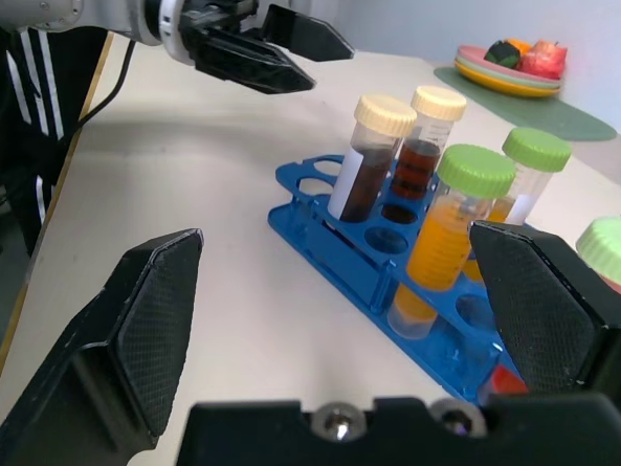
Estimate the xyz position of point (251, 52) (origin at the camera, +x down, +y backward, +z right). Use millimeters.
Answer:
(-109, -247, -35)

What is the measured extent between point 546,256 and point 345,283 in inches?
8.20

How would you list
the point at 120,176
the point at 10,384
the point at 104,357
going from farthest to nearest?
the point at 120,176 → the point at 10,384 → the point at 104,357

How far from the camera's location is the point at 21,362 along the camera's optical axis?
0.657ft

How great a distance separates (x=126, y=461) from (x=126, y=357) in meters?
0.020

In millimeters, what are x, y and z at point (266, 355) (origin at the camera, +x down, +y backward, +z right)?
(68, -230, -25)

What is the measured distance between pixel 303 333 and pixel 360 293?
47 millimetres

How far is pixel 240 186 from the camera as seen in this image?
1.177 feet

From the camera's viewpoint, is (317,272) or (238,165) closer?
(317,272)

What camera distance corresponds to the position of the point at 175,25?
261 millimetres

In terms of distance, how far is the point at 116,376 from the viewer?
62 mm

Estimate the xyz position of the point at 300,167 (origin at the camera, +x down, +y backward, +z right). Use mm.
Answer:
(-50, -313, -8)

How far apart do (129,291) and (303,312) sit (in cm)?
20.0

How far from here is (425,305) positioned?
9.21 inches

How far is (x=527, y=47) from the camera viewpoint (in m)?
0.832

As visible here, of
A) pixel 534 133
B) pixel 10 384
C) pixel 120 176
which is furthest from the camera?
pixel 120 176

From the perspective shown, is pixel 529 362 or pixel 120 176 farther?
pixel 120 176

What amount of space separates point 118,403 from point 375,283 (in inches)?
7.97

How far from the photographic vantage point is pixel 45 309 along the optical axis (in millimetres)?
227

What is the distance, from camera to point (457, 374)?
0.234 m

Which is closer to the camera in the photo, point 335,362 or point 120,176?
point 335,362

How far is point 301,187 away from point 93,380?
261 mm

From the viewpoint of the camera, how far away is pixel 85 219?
0.292 metres
